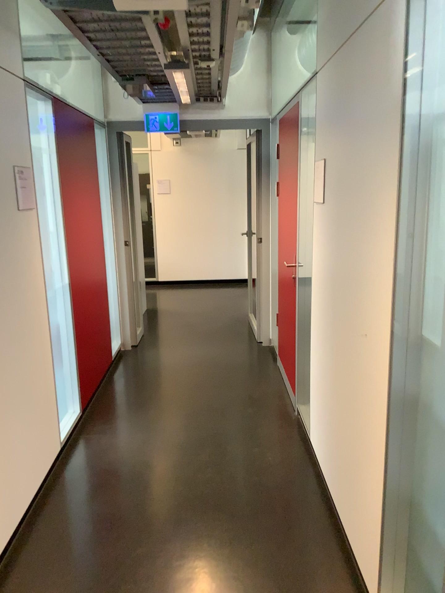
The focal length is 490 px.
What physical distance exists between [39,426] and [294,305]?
5.82 ft

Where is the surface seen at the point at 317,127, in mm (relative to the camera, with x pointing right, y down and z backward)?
(512, -867, -2627)

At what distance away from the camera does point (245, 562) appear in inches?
83.3

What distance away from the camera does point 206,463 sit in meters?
2.87

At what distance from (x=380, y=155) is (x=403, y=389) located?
0.77 meters

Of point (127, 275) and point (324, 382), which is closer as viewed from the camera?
point (324, 382)

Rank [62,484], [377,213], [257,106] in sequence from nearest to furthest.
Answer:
1. [377,213]
2. [62,484]
3. [257,106]

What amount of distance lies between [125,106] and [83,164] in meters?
1.19

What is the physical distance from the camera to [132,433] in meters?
3.24

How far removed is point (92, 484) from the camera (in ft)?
8.84

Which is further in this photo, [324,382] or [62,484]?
[62,484]

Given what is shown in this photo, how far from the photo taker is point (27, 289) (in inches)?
94.7

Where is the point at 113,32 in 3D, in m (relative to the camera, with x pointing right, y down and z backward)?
(-0.52, -1.24, -2.38)

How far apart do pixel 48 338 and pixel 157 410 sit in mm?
1200

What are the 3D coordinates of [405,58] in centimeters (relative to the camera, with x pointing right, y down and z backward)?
(54, -68, -144)

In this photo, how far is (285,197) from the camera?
3846 millimetres

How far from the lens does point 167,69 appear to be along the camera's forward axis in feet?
10.4

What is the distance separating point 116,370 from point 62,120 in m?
2.17

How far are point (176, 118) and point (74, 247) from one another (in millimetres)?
1761

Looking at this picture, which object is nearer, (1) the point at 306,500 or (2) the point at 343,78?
(2) the point at 343,78

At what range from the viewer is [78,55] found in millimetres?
4285

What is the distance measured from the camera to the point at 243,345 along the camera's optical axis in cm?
489

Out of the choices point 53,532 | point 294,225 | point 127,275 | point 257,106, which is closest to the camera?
point 53,532
